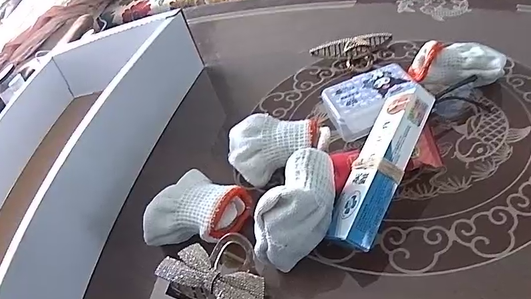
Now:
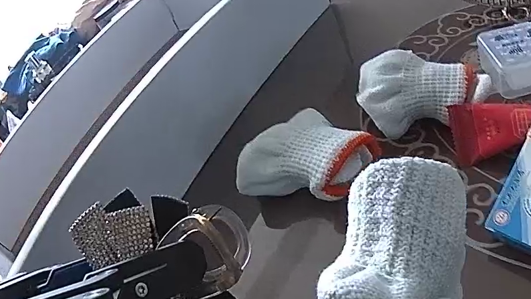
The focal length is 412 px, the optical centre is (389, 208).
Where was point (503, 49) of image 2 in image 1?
[341, 102]
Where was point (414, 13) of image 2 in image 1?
[274, 71]
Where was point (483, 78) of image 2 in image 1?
[324, 130]
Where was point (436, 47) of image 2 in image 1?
[292, 102]
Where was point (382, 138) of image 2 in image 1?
[251, 188]
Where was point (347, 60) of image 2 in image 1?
[223, 116]
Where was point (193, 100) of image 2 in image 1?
[99, 170]
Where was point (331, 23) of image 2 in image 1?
[207, 84]
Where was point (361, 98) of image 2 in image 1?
[231, 158]
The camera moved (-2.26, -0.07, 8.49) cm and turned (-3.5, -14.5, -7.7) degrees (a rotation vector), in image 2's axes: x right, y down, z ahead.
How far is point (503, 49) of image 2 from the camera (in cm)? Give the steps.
In image 1: (341, 102)
Lens distortion: too large to triangulate
Estimated depth ≈ 30.3 cm
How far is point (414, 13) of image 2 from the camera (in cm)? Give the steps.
In image 1: (274, 71)
Lens distortion: too large to triangulate
Estimated depth ≈ 43.0 cm
